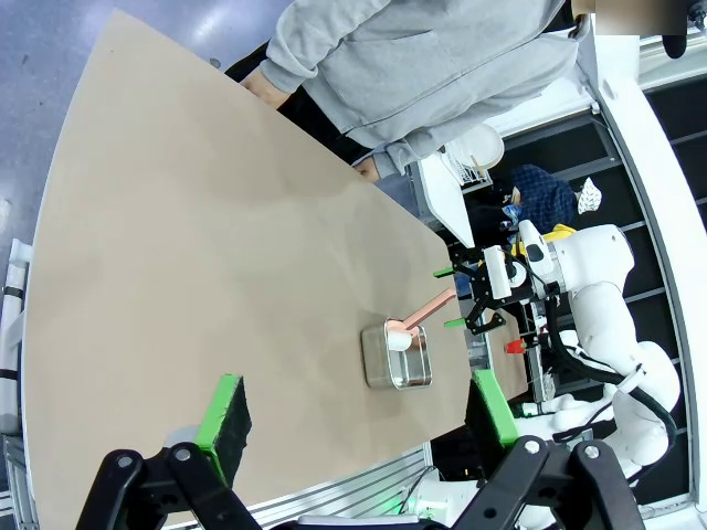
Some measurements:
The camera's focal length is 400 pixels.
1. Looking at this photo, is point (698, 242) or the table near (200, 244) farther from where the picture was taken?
point (698, 242)
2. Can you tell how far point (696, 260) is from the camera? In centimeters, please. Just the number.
310.8
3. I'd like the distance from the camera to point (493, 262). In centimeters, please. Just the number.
57.2
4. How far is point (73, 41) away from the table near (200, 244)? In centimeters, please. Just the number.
134.6
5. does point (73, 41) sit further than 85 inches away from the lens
No
